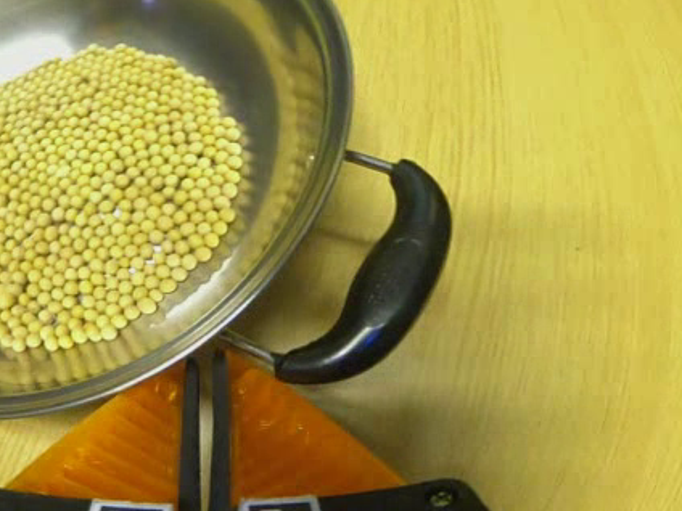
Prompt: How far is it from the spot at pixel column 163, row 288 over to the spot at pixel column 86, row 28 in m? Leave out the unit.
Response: 0.162

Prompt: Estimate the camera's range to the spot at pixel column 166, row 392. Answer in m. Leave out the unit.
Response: 0.126

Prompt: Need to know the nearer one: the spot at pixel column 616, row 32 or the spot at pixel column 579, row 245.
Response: spot at pixel column 579, row 245

